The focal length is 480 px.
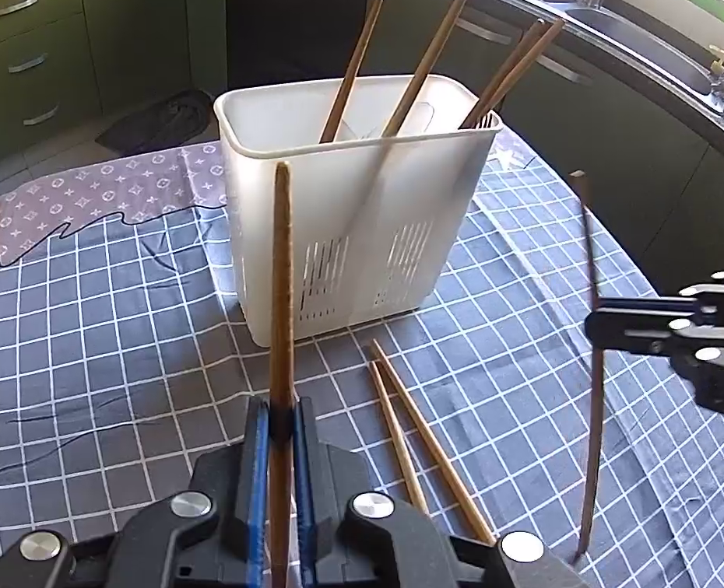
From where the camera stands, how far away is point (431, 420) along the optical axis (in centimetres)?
30.1

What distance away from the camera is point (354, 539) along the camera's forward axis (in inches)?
2.99

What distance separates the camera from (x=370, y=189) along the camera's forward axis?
0.233 metres

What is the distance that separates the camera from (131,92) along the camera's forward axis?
5.262 feet

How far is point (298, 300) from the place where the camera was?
0.932ft

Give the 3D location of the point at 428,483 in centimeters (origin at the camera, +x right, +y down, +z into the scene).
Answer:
(4.3, 11.4, 27.4)

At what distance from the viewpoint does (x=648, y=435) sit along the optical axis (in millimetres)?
318

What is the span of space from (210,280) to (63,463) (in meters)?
0.170

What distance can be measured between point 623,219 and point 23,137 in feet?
6.079

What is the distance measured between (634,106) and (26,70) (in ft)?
5.668

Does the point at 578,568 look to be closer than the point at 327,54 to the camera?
Yes

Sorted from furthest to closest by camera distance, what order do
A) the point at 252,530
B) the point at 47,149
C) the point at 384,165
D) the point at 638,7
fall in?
the point at 47,149 → the point at 638,7 → the point at 384,165 → the point at 252,530

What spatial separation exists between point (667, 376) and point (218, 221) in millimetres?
415

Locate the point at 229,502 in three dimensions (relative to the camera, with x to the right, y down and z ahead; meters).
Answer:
(-0.024, 0.039, 0.081)

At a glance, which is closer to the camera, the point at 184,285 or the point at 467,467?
the point at 467,467

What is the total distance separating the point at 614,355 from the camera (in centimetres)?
36.2

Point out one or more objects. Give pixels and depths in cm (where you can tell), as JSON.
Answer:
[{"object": "checked tablecloth", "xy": [96, 347], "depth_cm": 29.2}, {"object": "white holder", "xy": [360, 222], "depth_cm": 25.0}, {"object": "dark chopstick", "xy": [280, 285]}]

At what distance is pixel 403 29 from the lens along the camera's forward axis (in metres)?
0.978
